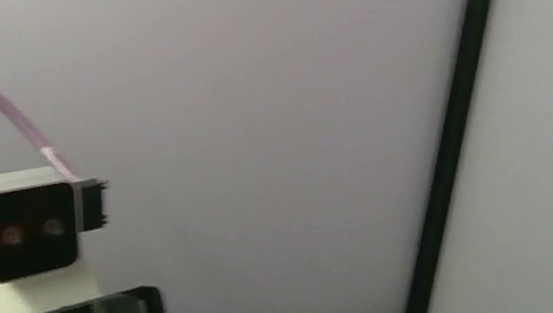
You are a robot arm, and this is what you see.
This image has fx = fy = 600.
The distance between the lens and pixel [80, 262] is 26.0 cm.
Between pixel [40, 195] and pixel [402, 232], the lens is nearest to pixel [40, 195].
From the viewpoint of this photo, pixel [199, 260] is 88.7 cm away.
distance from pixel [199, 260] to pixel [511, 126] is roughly 48.6 cm
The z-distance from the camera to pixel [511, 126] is 91.4 cm.
